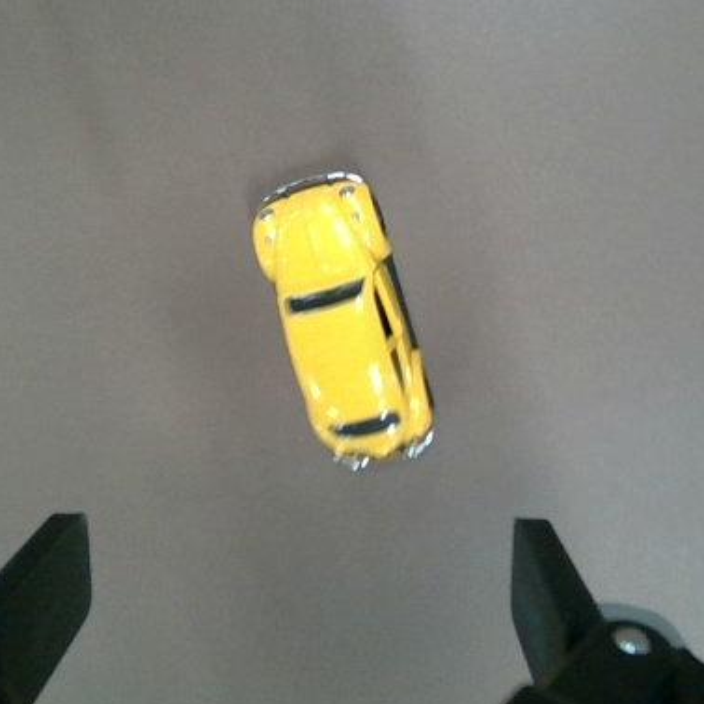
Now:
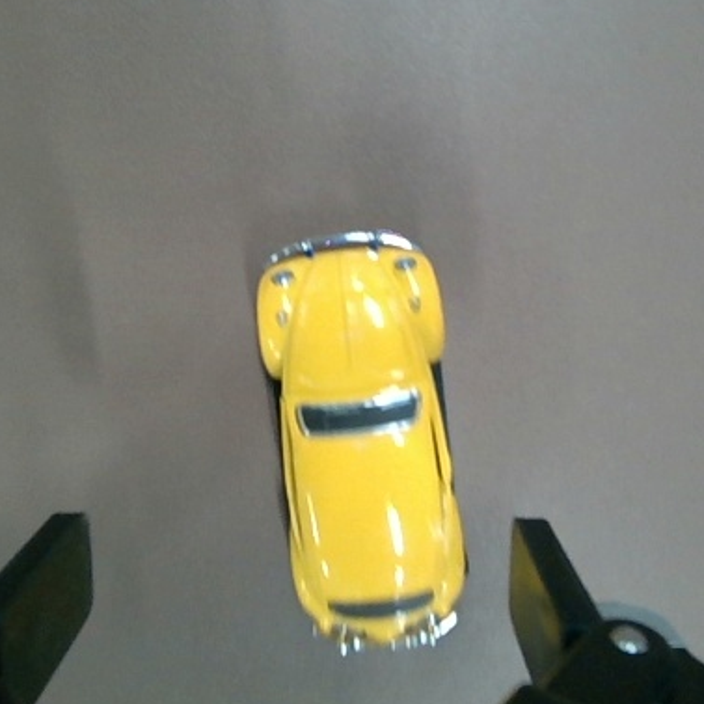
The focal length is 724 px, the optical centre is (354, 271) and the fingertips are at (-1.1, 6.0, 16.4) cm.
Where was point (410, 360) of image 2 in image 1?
[355, 256]
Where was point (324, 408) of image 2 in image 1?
[303, 297]
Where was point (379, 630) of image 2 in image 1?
[374, 448]
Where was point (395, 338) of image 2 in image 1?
[343, 242]
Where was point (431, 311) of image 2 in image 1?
[369, 221]
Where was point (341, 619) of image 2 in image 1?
[344, 440]
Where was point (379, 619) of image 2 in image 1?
[366, 436]
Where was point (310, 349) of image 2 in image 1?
[288, 258]
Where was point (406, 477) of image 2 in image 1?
[361, 335]
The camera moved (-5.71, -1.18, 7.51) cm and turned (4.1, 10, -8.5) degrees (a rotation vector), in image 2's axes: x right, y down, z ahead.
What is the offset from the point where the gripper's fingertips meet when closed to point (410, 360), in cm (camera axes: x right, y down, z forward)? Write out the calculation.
Same point in image 1: (355, 256)
Lens distortion: small
With the camera's turn undone = (355, 256) rotated by (-4.1, -10, 8.5) degrees = (226, 299)
Parallax in x = 226 - 410 = -184 px
Pixels from centre = 226 - 354 = -128 px
Depth = (focal length * move right - pixels from centre * move ahead) / parallax = (724 * (-5.71) - (-128) * 7.51) / (-184) = (-4134.04 - (-961.28)) / (-184) = -3172.76 / (-184) = 17.2 cm
Right of the camera = (x - centre x) * depth / focal length = (410 - 354) * 17.2 / 724 = 1.3 cm
Down from the camera = (y - centre y) * depth / focal length = (360 - 271) * 17.2 / 724 = 2.1 cm
Offset = (right, down, depth) - fingertips = (1.3, 2.1, 17.2) - (-1.1, 6.0, 16.4) = (2.4, -3.9, 0.8) cm
Would closing now pinch that exact spot? no
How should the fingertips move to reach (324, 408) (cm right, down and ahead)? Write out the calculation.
Same point in image 1: (303, 297)
Lens distortion: small
With the camera's turn undone = (303, 297) rotated by (-4.1, -10, 8.5) degrees = (166, 333)
Parallax in x = 166 - 324 = -158 px
Pixels from centre = 166 - 354 = -188 px
Depth = (focal length * move right - pixels from centre * move ahead) / parallax = (724 * (-5.71) - (-188) * 7.51) / (-158) = (-4134.04 - (-1411.88)) / (-158) = -2722.16 / (-158) = 17.2 cm
Right of the camera = (x - centre x) * depth / focal length = (324 - 354) * 17.2 / 724 = -0.7 cm
Down from the camera = (y - centre y) * depth / focal length = (408 - 271) * 17.2 / 724 = 3.3 cm
Offset = (right, down, depth) - fingertips = (-0.7, 3.3, 17.2) - (-1.1, 6.0, 16.4) = (0.4, -2.7, 0.8) cm
Would closing now pinch that exact spot? no
